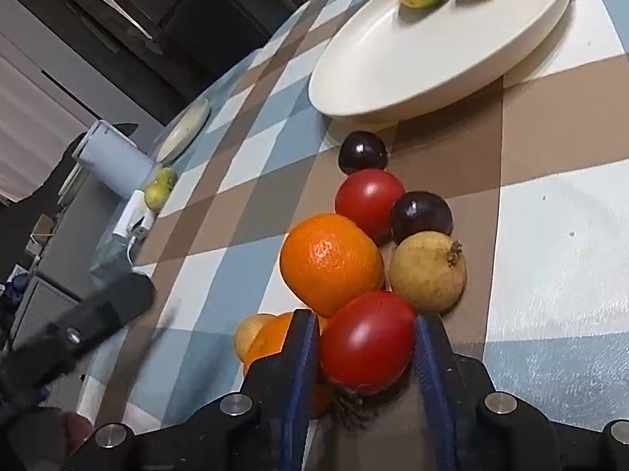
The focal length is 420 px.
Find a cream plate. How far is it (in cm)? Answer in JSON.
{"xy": [397, 62], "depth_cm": 29.5}
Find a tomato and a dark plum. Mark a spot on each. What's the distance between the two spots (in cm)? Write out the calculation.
Tomato: pixel (366, 346), depth ≈ 12.4 cm
Dark plum: pixel (419, 210), depth ≈ 16.7 cm
Offset in the image plane ≈ 4.8 cm
Depth offset = 16.7 - 12.4 = 4.3 cm
Straight-line distance = sqrt(offset in the image plane^2 + depth offset^2) = sqrt(4.8^2 + 4.3^2) = 6.4 cm
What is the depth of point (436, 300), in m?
0.146
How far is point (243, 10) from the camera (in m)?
2.201
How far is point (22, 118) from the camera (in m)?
2.719
